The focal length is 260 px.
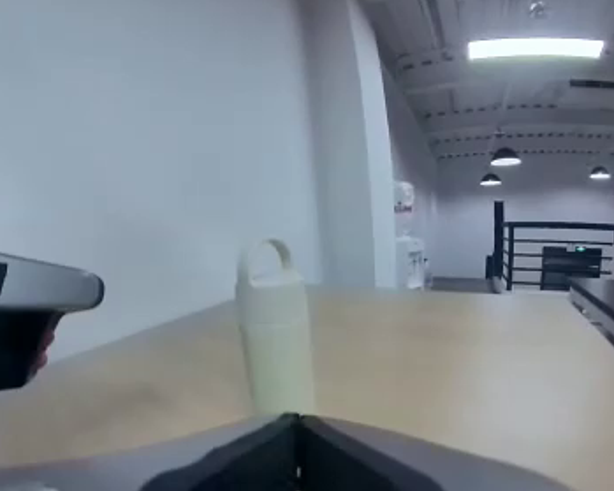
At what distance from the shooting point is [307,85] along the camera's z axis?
1341 millimetres

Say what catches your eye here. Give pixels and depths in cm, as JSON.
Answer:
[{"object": "small loop handle", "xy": [270, 261], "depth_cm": 104.5}]

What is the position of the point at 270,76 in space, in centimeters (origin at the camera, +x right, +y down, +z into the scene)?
(-15.4, -74.1, 107.8)

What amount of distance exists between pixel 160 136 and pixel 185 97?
0.166 meters

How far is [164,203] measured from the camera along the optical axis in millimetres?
674

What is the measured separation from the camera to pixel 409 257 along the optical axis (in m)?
1.998

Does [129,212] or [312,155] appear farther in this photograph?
[312,155]

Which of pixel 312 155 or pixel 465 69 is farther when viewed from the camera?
pixel 465 69

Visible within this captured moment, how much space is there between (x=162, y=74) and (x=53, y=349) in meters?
0.770

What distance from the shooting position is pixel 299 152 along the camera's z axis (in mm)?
1258

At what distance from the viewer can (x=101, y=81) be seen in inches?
20.19

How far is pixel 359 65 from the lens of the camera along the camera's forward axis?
1.353 meters

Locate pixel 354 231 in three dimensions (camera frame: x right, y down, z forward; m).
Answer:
(0.256, -0.078, 1.424)

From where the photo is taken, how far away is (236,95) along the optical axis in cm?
91.2

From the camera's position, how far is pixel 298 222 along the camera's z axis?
4.037 feet

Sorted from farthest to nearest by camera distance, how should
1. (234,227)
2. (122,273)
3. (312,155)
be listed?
(312,155) > (234,227) > (122,273)

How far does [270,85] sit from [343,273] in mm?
1004

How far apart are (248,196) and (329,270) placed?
69.9 cm
